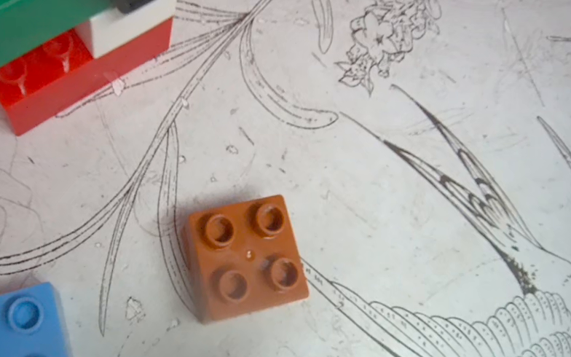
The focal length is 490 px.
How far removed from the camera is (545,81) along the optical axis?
9.36 inches

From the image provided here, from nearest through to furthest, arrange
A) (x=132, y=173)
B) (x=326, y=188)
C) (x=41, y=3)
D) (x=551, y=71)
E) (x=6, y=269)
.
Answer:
1. (x=41, y=3)
2. (x=6, y=269)
3. (x=132, y=173)
4. (x=326, y=188)
5. (x=551, y=71)

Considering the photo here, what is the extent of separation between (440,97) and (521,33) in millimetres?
52

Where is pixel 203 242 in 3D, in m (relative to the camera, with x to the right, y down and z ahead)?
(-0.026, 0.019, 0.147)

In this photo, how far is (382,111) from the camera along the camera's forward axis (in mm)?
208

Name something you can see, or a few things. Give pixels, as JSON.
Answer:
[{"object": "white brick", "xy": [132, 23]}]

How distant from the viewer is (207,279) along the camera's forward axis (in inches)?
5.67

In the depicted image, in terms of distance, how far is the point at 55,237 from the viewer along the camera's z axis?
6.01 inches

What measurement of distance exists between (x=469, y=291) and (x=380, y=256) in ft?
0.12

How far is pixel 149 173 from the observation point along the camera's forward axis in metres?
0.17

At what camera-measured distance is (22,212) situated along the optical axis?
152mm

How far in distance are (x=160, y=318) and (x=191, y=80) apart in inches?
3.30

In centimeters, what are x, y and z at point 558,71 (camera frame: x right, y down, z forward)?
(11.2, -4.0, 24.1)

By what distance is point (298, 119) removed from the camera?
7.69 inches

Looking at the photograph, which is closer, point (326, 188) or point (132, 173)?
point (132, 173)

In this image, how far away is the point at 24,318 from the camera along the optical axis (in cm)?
12.4

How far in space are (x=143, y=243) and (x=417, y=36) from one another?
141 mm

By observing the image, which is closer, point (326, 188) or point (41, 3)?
point (41, 3)
